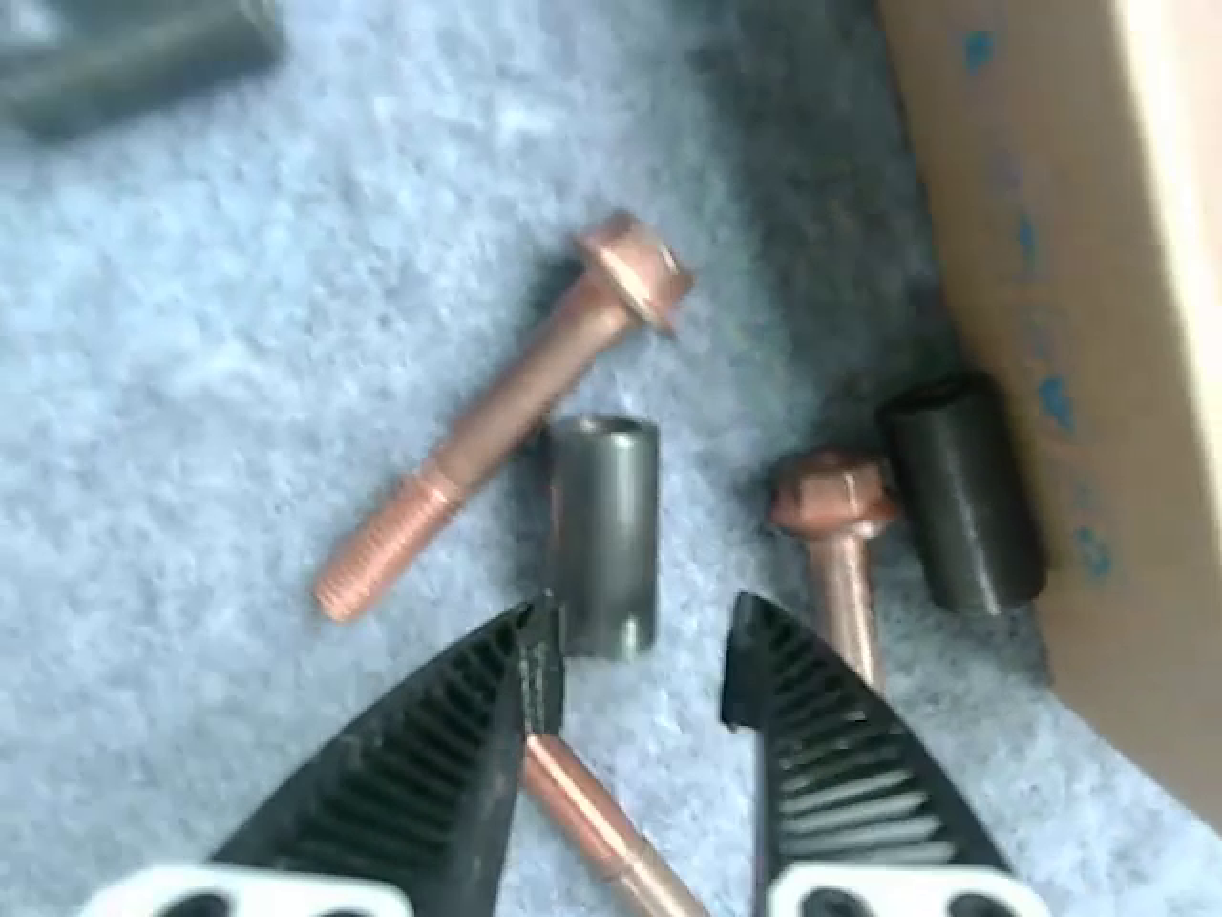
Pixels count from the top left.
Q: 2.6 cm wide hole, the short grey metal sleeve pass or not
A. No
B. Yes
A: B.
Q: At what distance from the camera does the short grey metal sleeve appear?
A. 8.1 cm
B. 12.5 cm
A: B.
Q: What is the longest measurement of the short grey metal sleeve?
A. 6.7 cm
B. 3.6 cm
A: B.
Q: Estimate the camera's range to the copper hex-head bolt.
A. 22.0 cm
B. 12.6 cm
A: B.
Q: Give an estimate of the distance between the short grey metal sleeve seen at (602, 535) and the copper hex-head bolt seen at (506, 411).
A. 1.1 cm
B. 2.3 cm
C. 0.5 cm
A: B.
